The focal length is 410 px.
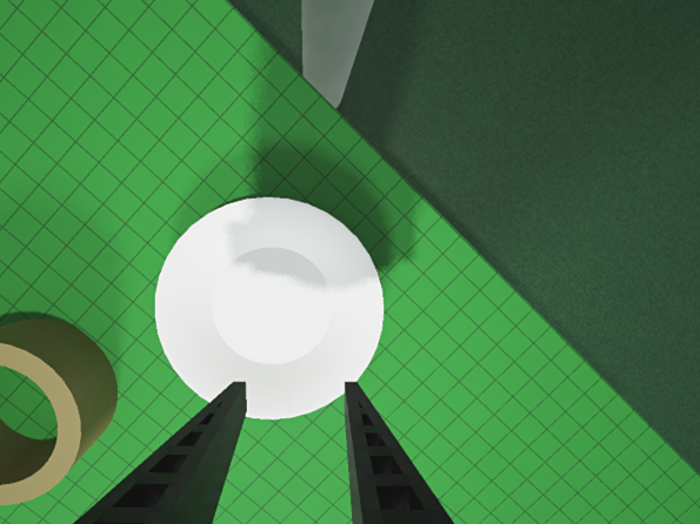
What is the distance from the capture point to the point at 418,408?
0.986 feet

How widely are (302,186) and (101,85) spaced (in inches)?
5.59

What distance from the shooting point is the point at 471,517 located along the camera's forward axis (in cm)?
31.7

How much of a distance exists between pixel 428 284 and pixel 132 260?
203 millimetres

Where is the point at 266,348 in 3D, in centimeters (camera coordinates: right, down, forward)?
(-5.9, 6.0, 27.8)

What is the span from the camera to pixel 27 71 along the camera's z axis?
0.243m

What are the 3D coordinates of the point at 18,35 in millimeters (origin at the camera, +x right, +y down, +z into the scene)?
(-206, -141, 240)

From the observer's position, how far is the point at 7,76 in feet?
0.793

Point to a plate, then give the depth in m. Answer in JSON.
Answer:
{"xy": [270, 306], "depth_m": 0.275}

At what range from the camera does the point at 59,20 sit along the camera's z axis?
0.792 ft

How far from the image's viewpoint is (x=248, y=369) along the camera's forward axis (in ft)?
0.904

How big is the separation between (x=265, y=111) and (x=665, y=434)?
1.369m

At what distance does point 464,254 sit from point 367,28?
825mm

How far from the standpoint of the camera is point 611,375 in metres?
1.106

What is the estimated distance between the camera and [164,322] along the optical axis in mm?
253
